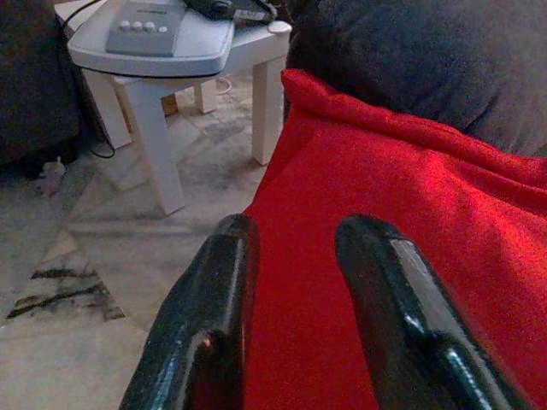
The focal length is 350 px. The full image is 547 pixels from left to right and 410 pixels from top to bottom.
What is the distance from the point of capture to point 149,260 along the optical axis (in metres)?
0.72

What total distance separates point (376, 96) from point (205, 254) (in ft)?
0.80

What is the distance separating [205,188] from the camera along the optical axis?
2.744ft

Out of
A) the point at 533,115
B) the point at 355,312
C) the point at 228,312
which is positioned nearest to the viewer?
the point at 228,312

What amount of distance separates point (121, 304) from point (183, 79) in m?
0.43

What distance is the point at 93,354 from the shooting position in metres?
0.59

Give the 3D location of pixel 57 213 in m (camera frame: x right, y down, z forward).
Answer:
(-0.496, 0.019, 0.777)

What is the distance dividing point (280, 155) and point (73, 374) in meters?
0.53

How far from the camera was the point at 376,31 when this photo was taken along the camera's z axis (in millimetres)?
257

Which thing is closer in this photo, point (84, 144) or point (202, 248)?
point (202, 248)

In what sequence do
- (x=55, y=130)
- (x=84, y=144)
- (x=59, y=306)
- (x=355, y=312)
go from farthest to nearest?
(x=84, y=144), (x=55, y=130), (x=59, y=306), (x=355, y=312)

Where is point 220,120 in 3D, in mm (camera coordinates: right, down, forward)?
(-160, -241, 992)

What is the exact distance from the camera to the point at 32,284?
2.179ft

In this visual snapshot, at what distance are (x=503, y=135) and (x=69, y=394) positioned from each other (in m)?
0.68

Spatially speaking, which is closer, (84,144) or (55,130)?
(55,130)

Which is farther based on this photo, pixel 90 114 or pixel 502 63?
pixel 90 114

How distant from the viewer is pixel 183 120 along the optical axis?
98.1 cm

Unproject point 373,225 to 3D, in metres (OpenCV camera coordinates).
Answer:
(0.024, 0.005, 0.086)

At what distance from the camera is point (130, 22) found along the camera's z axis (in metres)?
0.51

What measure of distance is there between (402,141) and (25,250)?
2.556 ft

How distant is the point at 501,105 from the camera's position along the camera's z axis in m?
0.24

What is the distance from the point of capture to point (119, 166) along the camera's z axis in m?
0.86

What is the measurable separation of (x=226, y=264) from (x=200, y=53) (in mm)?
501
